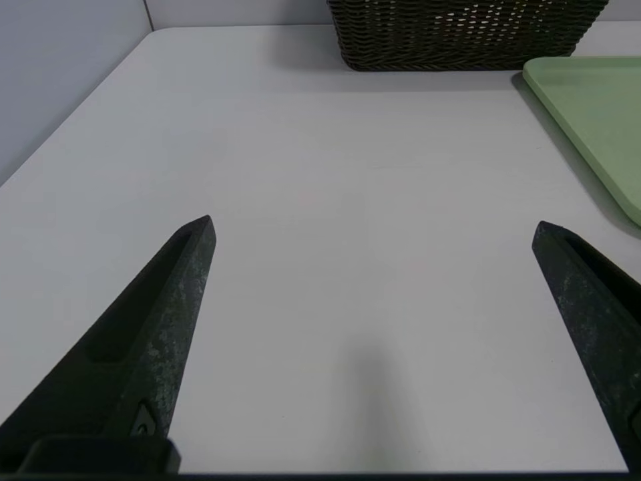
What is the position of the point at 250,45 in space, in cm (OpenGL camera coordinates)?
(-8.3, 23.4, -52.1)

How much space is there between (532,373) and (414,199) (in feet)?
0.442

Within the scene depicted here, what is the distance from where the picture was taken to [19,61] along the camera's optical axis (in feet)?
1.146

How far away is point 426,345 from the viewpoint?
0.662 feet

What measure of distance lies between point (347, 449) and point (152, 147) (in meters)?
0.283

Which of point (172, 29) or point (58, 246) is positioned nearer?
point (58, 246)

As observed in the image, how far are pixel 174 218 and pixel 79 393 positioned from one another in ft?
0.747

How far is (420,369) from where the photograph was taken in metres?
0.193

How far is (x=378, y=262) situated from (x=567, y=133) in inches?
7.99

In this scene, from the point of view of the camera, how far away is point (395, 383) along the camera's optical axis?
0.189 m

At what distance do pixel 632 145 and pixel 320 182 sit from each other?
240 millimetres

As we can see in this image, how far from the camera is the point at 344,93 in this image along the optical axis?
41.2 cm

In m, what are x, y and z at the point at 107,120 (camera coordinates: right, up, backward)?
(-0.191, 0.107, -0.394)

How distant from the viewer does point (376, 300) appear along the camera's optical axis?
0.224 metres

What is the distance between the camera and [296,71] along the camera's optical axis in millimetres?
456

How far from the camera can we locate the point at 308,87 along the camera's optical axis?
42.3 centimetres

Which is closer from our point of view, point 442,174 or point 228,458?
point 228,458

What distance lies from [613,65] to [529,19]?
0.108 meters

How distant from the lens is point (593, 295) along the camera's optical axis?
8.9 centimetres

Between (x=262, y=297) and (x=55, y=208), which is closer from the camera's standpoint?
(x=262, y=297)

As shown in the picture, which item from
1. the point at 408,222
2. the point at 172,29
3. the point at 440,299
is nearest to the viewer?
the point at 440,299

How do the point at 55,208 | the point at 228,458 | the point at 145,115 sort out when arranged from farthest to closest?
the point at 145,115 → the point at 55,208 → the point at 228,458

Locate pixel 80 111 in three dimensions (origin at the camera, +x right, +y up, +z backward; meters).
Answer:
(-0.223, 0.120, -0.410)
